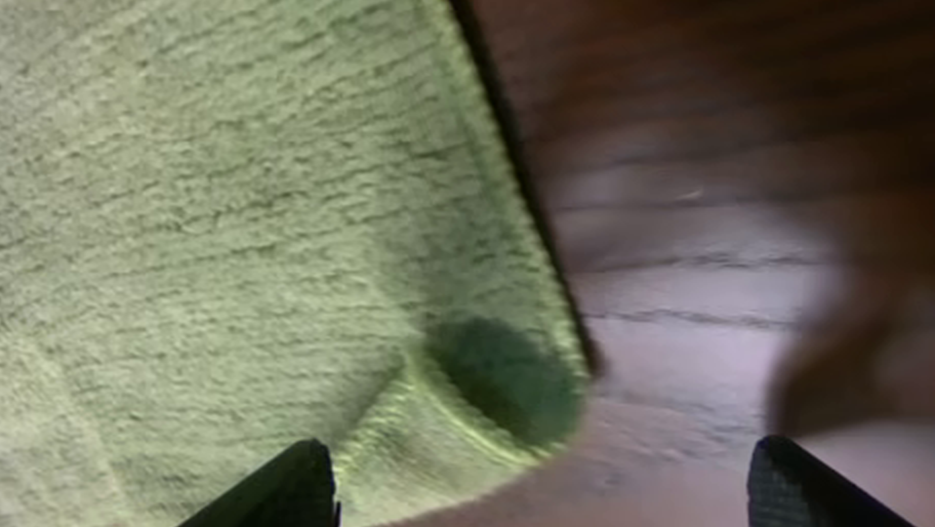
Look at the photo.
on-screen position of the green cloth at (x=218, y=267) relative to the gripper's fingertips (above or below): above
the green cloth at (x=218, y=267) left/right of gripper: left
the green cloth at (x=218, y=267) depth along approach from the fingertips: 46 millimetres
